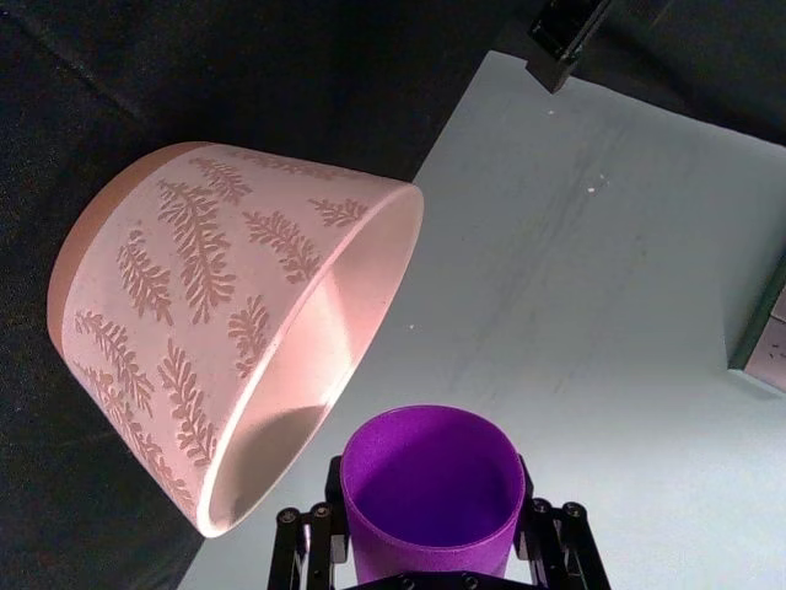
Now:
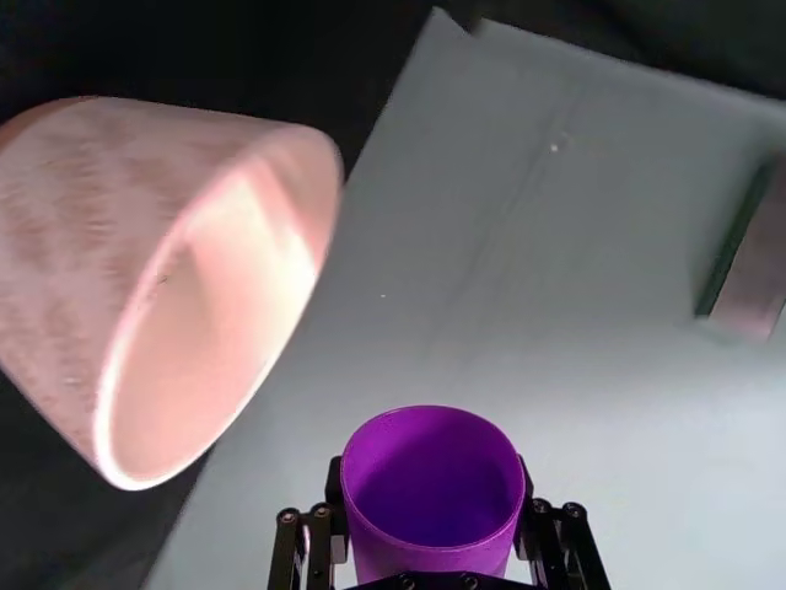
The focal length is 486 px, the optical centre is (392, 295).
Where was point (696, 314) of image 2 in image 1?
[730, 367]
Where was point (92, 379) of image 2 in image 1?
[207, 435]
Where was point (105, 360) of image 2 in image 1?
[223, 418]
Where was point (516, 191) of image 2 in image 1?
[551, 230]
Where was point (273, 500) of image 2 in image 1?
hidden
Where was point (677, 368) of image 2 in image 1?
[708, 420]
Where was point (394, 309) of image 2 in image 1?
[422, 340]
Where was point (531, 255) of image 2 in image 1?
[562, 295]
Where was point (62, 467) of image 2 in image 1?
[111, 493]
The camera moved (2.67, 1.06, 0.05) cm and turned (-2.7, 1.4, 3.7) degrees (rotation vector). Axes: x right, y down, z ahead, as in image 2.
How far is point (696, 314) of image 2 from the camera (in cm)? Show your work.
Match in image 1: (730, 367)
Lens distortion: small
Without the rotation = (730, 367) rotated by (2.7, -1.4, -3.7) degrees = (714, 322)
Shift in x = 714 − 696 = 18 px
Pixels from centre = 714 − 392 = 322 px
Depth = (focal length × move right − pixels from centre × move ahead) / shift = (486 × 2.67 − 322 × 0.05) / 18 = (1297.62 − 16.1) / 18 = 1281.52 / 18 = 71.2 cm
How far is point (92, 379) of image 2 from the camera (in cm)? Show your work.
Match in image 1: (207, 435)
Lens distortion: small
Without the rotation = (207, 435) rotated by (2.7, -1.4, -3.7) degrees = (204, 424)
Shift in x = 204 − 92 = 112 px
Pixels from centre = 204 − 392 = -188 px
Depth = (focal length × move right − pixels from centre × move ahead) / shift = (486 × 2.67 − (-188) × 0.05) / 112 = (1297.62 − (-9.4)) / 112 = 1307.02 / 112 = 11.7 cm
